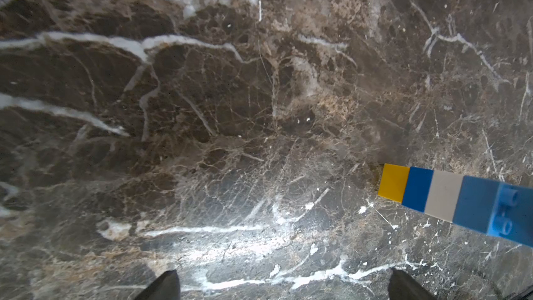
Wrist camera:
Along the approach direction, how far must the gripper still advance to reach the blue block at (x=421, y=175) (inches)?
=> 3 in
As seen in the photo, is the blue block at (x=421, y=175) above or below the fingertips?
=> Above
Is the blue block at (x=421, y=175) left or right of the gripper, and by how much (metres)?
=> Right 0.11 m
